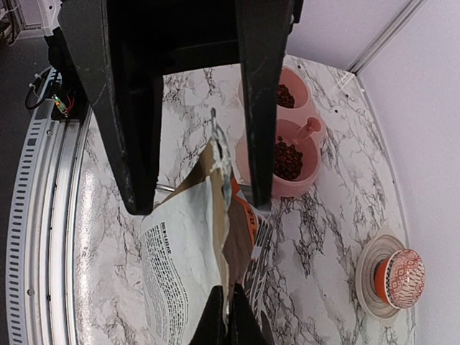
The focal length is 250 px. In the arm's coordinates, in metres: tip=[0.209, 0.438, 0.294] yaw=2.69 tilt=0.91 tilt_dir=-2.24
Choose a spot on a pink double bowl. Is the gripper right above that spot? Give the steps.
Pink double bowl: at (292, 121)
Spot straight below the gripper: (174, 281)
Offset right in the picture ≈ 0.197 m
Offset up in the picture ≈ 0.278 m
Picture right, in the arm's axes = (cos(yaw), sin(yaw)) = (cos(2.69), sin(2.69)) = (-0.900, 0.436)
Picture up, in the arm's axes = (-sin(yaw), cos(yaw)) = (-0.436, -0.900)
Move = offset right × picture right + offset up × picture up = 0.197 × (-0.900, 0.436) + 0.278 × (-0.436, -0.900) = (-0.299, -0.164) m
Goal = tip + move = (0.209, 0.438) + (-0.299, -0.164) = (-0.090, 0.274) m
Length of the move = √((-0.299)² + (-0.164)²) = 0.341 m
Lined up (within 0.02 m)? 0.341 ≥ 0.02, so no
